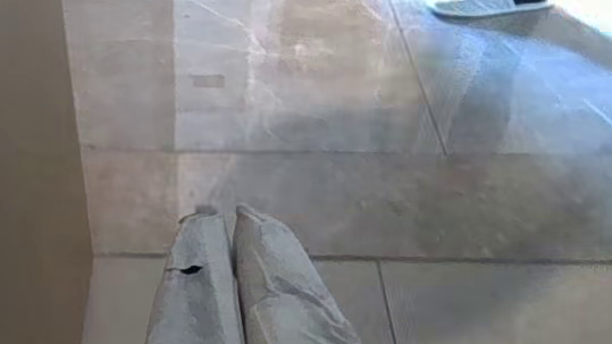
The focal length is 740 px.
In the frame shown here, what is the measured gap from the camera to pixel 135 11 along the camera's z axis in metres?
1.619

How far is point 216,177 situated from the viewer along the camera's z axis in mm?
1193

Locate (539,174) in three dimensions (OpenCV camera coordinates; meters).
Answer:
(0.365, 0.010, 1.288)

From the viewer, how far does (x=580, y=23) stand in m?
1.720

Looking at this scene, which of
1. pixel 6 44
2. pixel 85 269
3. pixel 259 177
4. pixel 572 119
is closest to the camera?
pixel 6 44

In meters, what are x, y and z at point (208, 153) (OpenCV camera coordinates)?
(-0.166, -0.029, 1.240)

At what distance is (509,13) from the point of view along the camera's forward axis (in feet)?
5.689

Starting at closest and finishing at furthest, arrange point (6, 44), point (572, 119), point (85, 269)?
point (6, 44) → point (85, 269) → point (572, 119)

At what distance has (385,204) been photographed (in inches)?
46.64

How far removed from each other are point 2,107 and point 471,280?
0.726 metres

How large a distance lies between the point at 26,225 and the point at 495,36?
1238 mm

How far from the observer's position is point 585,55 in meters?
1.615

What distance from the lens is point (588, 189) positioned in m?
1.267

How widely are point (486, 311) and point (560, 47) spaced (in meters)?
0.781

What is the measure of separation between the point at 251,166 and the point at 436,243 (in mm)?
317

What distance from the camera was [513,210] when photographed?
3.960ft

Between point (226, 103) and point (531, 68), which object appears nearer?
point (226, 103)

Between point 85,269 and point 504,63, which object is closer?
point 85,269

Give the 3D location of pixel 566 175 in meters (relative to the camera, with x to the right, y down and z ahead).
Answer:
(0.405, 0.012, 1.289)

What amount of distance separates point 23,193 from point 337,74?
3.070ft

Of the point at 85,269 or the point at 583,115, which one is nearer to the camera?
the point at 85,269

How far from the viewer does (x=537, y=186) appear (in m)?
1.260

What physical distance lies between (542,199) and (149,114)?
0.662 metres
